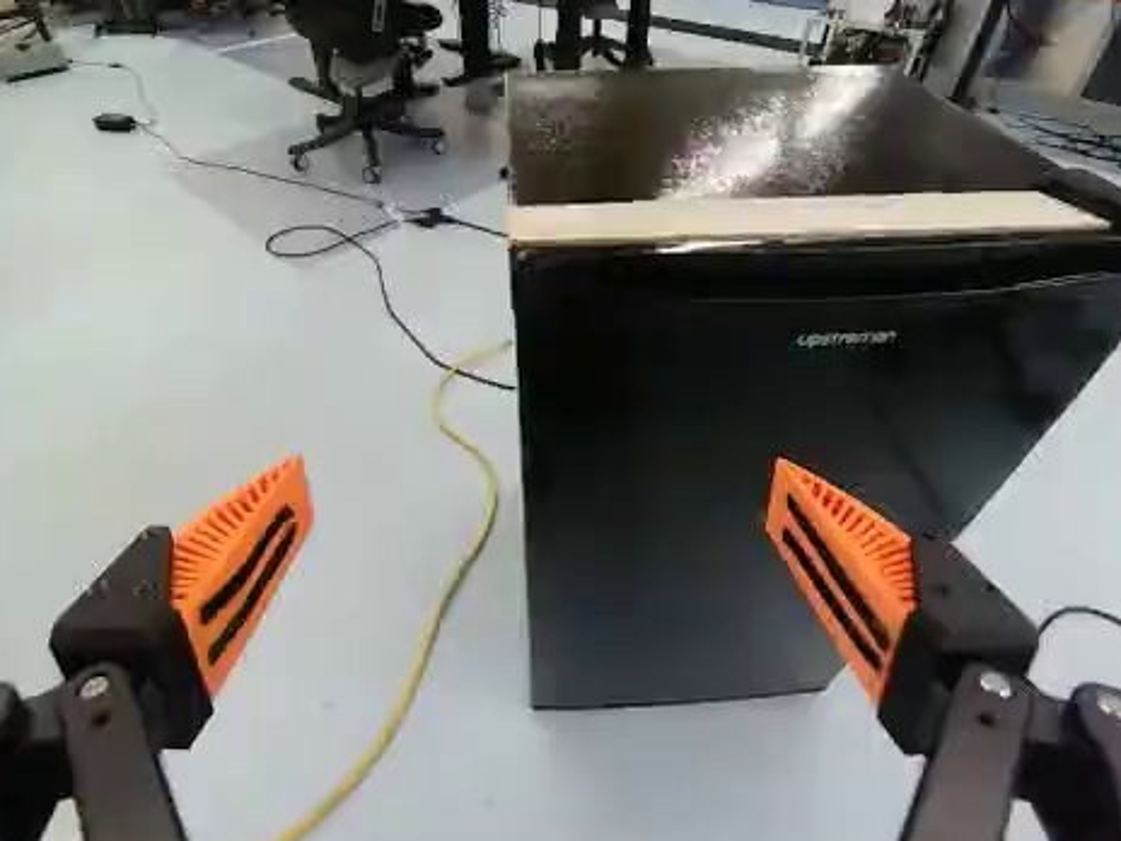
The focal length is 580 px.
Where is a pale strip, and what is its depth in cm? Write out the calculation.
Position in the image: (808, 221)
Opposite edges: (508, 226), (1087, 212)
Apparent size = sqrt((1087 - 508)^2 + (226 - 212)^2) = 579 px
Physical size: about 41.5 cm
Distance = focal length * physical size / apparent size = 580 * 41.5 / 579 = 41.6 cm
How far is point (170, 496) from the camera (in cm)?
114.9
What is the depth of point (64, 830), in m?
0.738
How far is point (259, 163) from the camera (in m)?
2.400
